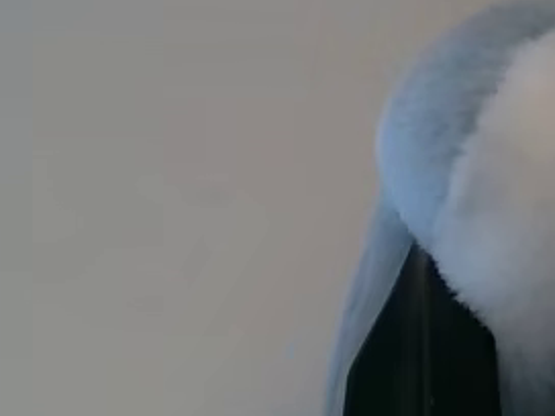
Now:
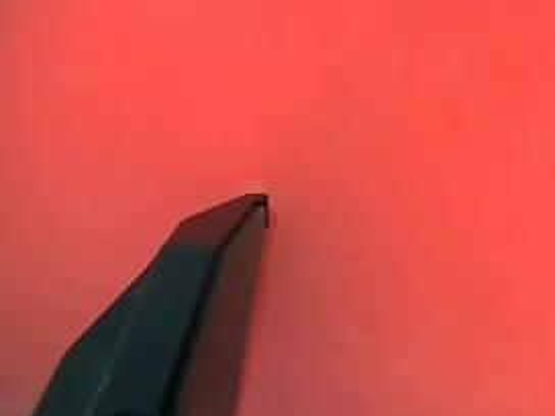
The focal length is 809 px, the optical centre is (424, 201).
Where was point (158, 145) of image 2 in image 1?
out of view
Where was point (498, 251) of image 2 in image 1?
out of view
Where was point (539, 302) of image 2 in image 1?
out of view
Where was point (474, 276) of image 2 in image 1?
out of view
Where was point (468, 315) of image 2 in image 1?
out of view
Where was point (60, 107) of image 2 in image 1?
out of view
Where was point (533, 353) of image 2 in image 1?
out of view
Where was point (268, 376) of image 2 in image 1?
out of view
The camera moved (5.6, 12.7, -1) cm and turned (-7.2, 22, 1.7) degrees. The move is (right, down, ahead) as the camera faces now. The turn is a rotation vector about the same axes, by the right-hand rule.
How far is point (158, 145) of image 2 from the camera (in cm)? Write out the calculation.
Match in image 1: out of view, so can't triangulate
Depth by eye ≈ 14.2 cm
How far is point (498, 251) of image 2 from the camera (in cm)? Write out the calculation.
Match in image 1: out of view, so can't triangulate
Depth by eye ≈ 13.6 cm
